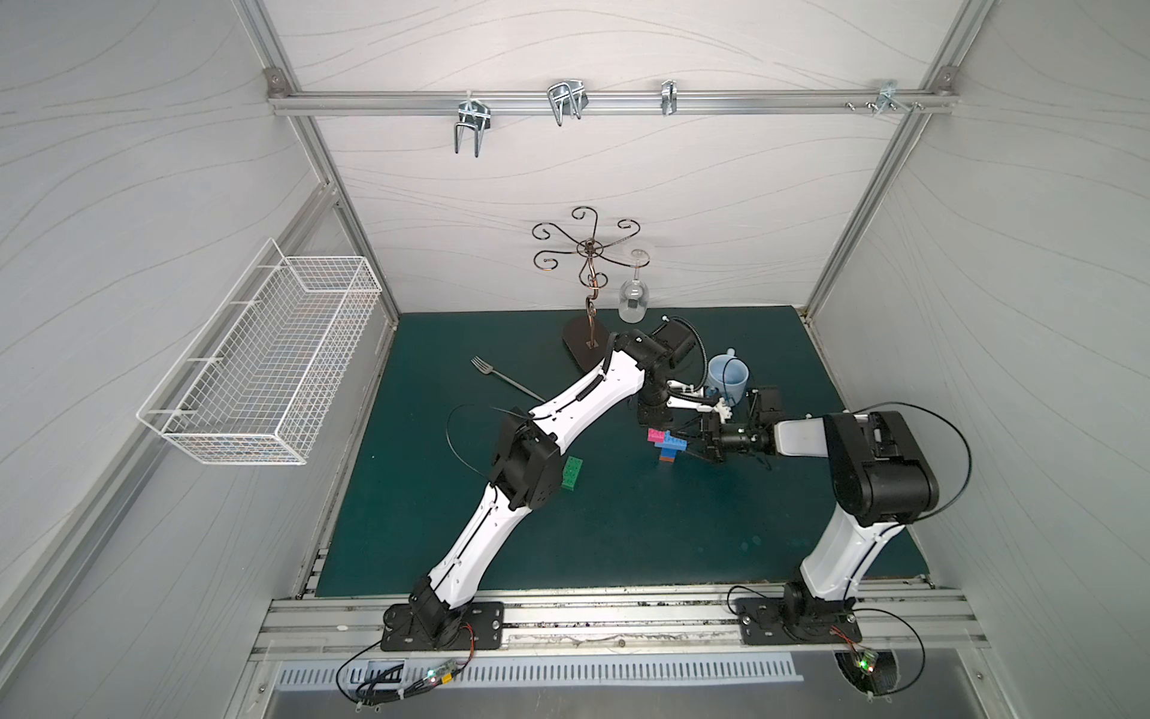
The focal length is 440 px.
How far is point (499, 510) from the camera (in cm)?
61.4
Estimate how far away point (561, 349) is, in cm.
117.6
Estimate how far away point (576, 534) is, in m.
0.861
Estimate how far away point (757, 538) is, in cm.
85.0
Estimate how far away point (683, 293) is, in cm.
121.7
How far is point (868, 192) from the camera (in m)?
0.986
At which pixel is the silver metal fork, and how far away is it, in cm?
(482, 365), 113.3 cm
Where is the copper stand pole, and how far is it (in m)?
(590, 251), 0.916 m
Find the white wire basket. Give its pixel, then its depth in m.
(261, 375), 0.699 m
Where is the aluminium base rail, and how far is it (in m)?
(897, 615), 0.681 m
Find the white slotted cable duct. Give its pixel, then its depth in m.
(366, 673), 0.717 m
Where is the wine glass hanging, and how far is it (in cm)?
(634, 299), 100.3 cm
